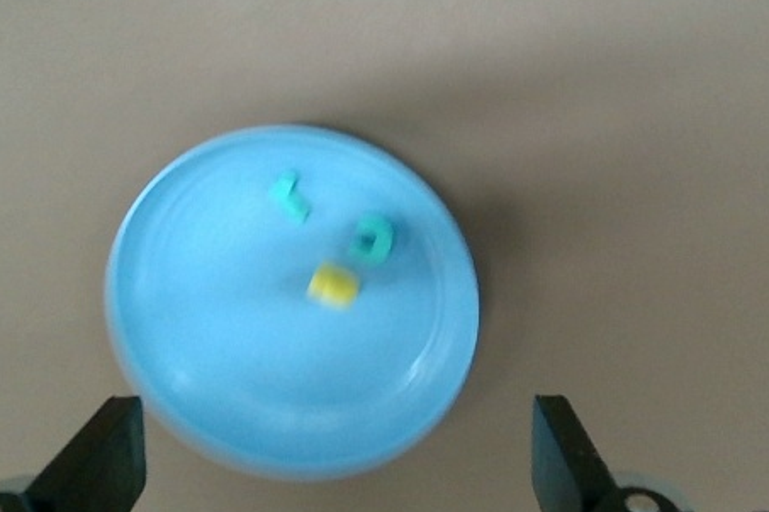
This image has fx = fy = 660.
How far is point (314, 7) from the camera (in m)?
0.334
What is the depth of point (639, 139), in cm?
33.9
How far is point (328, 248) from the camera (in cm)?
35.7
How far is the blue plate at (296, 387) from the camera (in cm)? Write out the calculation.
True span ≈ 19.9 cm
Edges: (125, 217), (461, 385)
Span in pixels = √((461 − 125)² + (385 − 217)²) = 376 px
Distance from the camera = focal length × true span ÷ span in pixels = 660 × 19.9 ÷ 376 = 34.9 cm
